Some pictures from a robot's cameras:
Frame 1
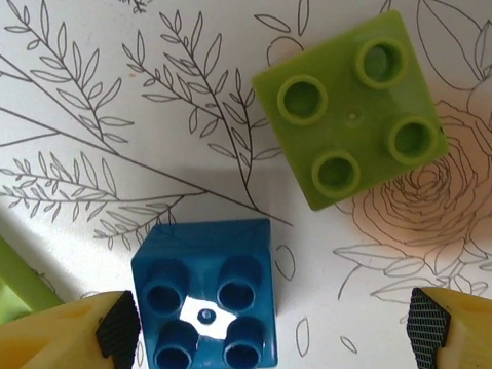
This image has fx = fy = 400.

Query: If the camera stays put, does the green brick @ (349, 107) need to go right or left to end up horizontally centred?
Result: left
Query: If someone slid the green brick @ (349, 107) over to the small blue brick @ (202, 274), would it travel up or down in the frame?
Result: down
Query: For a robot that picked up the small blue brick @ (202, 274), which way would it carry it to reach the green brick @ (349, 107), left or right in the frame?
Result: right
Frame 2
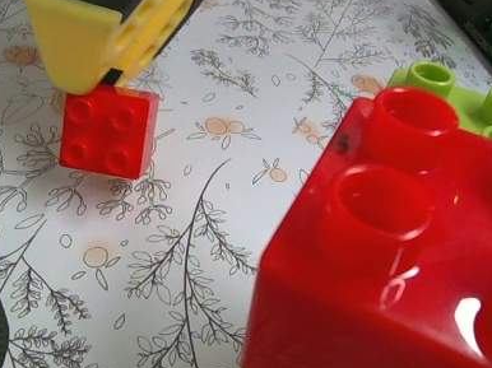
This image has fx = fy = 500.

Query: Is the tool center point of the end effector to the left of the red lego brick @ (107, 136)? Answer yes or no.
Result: no
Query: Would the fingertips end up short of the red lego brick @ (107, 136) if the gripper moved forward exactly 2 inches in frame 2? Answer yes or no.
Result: yes
